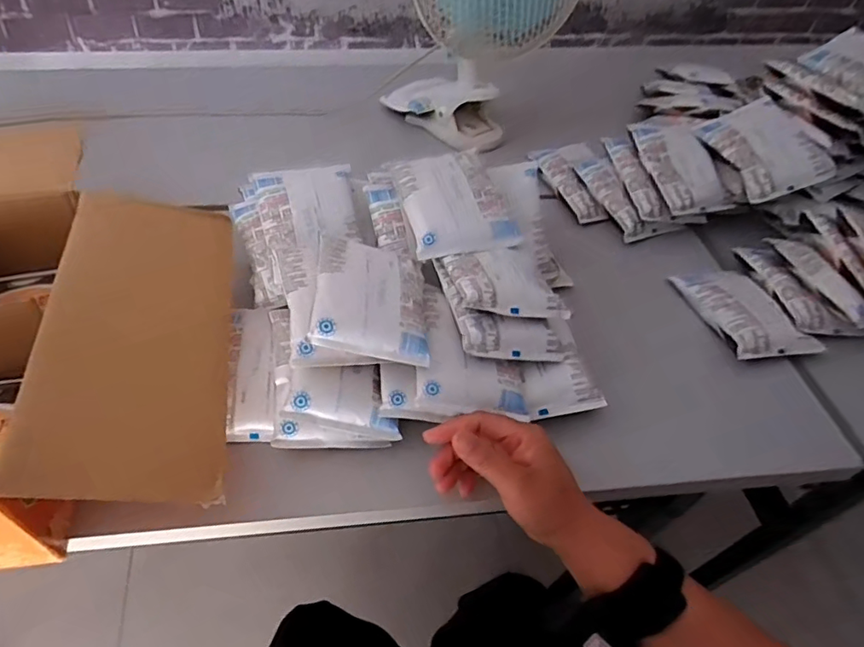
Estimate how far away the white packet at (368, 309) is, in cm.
46.2
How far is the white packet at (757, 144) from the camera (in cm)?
64.5
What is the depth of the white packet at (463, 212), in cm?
52.2
